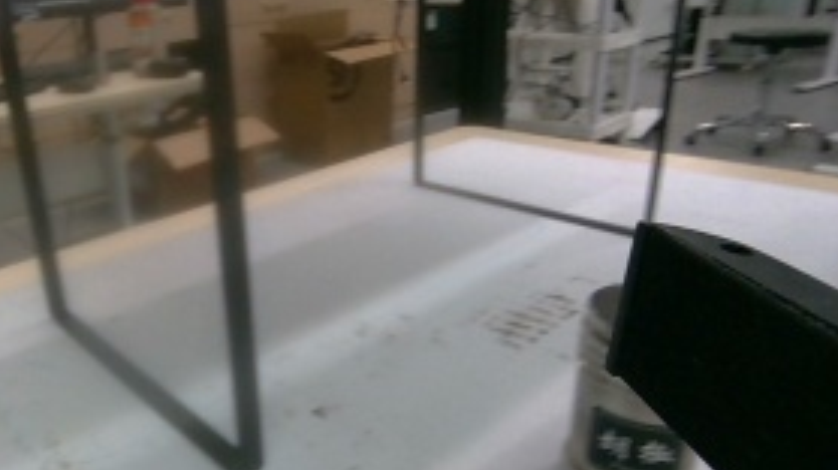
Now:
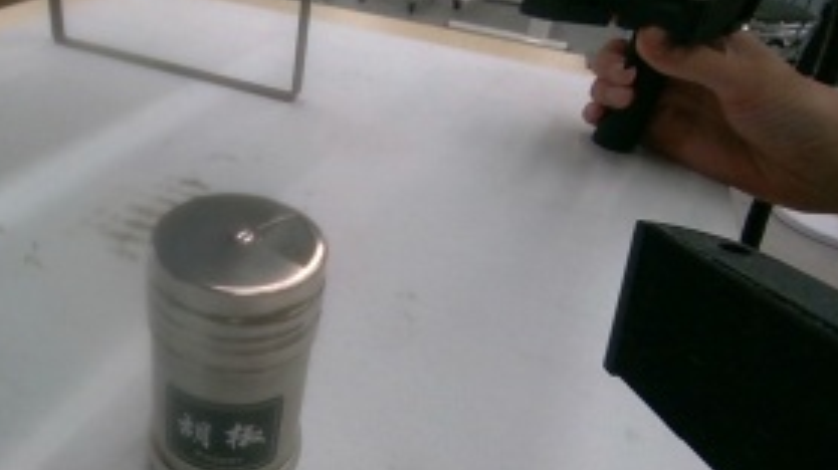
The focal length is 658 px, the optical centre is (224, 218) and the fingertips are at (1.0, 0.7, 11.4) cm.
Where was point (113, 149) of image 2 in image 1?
[482, 268]
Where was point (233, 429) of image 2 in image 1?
[646, 446]
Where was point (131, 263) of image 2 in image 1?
[515, 350]
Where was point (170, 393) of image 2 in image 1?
[594, 414]
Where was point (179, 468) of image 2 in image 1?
out of view
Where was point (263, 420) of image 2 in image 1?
[675, 443]
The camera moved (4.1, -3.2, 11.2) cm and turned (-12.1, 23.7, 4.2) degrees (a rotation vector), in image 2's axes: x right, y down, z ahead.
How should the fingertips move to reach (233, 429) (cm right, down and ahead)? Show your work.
Same point in image 1: (646, 446)
Lens distortion: small
Corrected for the turn = (646, 446) rotated by (12.1, -23.7, -4.2) degrees = (326, 259)
Parallax in y = 259 - 429 = -170 px
Pixels from centre = 259 - 218 = 41 px
Depth = (focal length * move down - pixels from centre * move ahead) / parallax = (658 * (-3.2) - 41 * 11.2) / (-170) = (-2105.6 - 459.2) / (-170) = -2564.8 / (-170) = 15.1 cm
Right of the camera = (x - centre x) * depth / focal length = (233 - 224) * 15.1 / 658 = 0.2 cm
Down from the camera = (y - centre y) * depth / focal length = (429 - 218) * 15.1 / 658 = 4.8 cm
From the fingertips = (right, down, depth) - fingertips = (0.2, 4.8, 15.1) - (1.0, 0.7, 11.4) = (-0.8, 4.1, 3.7) cm
If I closed now, would that point be between the fingertips? no
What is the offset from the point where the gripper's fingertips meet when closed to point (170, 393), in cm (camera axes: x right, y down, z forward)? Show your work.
Same point in image 1: (594, 414)
Lens distortion: small
Corrected for the turn = (594, 414) rotated by (12.1, -23.7, -4.2) degrees = (289, 239)
Parallax in y = 239 - 393 = -154 px
Pixels from centre = 239 - 218 = 21 px
Depth = (focal length * move down - pixels from centre * move ahead) / parallax = (658 * (-3.2) - 21 * 11.2) / (-154) = (-2105.6 - 235.2) / (-154) = -2340.8 / (-154) = 15.2 cm
Right of the camera = (x - centre x) * depth / focal length = (170 - 224) * 15.2 / 658 = -1.2 cm
Down from the camera = (y - centre y) * depth / focal length = (393 - 218) * 15.2 / 658 = 4.0 cm
From the fingertips = (right, down, depth) - fingertips = (-1.2, 4.0, 15.2) - (1.0, 0.7, 11.4) = (-2.2, 3.3, 3.8) cm
If I closed now, would that point be between the fingertips? no
